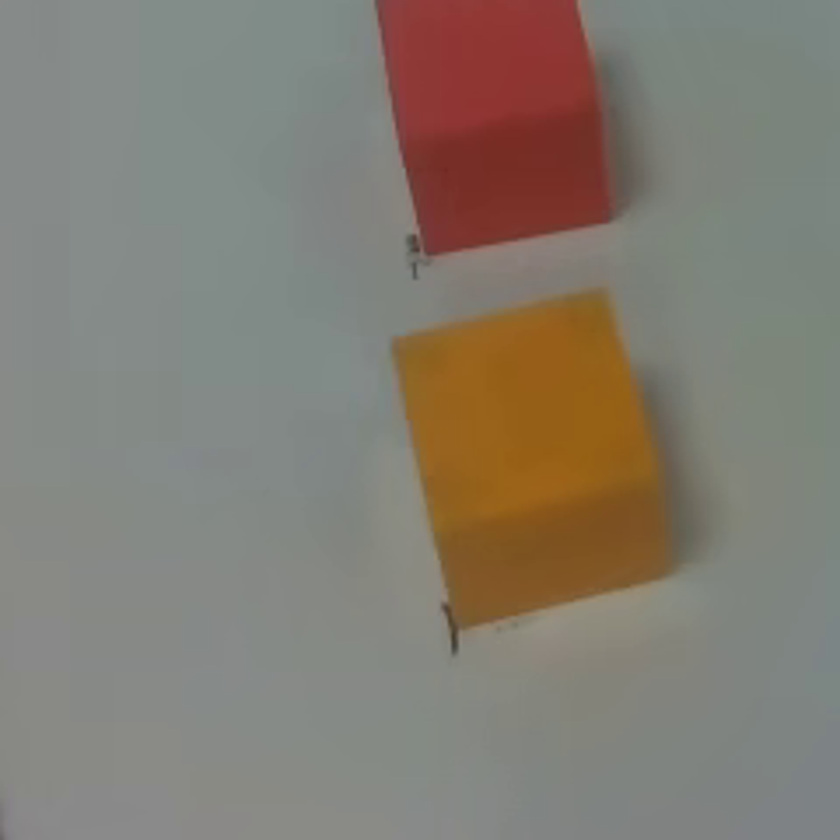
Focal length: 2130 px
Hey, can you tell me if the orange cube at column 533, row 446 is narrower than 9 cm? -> Yes.
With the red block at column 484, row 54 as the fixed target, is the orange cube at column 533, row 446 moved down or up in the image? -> up
